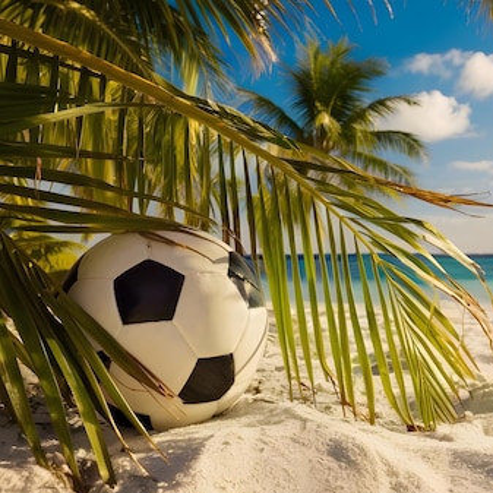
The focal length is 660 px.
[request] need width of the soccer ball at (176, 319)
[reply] 22cm.
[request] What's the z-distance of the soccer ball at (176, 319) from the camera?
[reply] 68cm.
